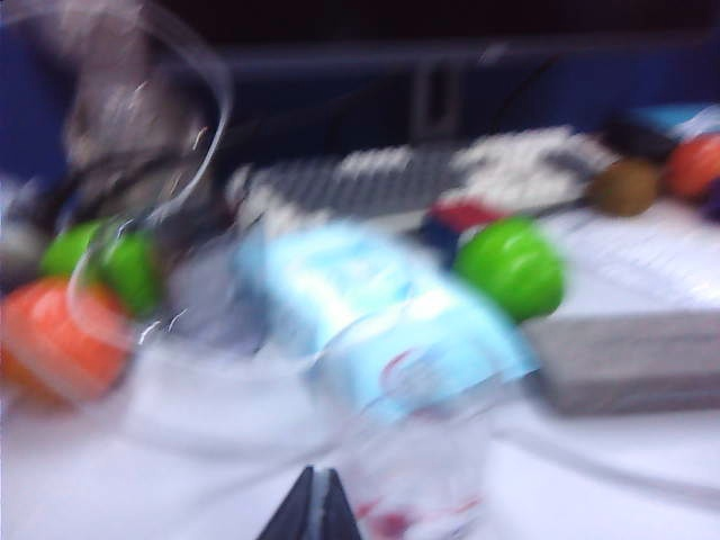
further back: point (97, 297) or point (369, 117): point (369, 117)
point (326, 332) depth from viewpoint (cm): 31.9
point (97, 297) distance from point (369, 117) (cm): 40.6
point (547, 422) distance from point (674, 81) (cm): 70.7
point (674, 81) camera depth (cm): 78.0
point (127, 487)–point (268, 312) distance (cm): 14.0
point (127, 487) or point (268, 312) farther away: point (268, 312)
viewer distance to point (547, 422) (cm): 30.3
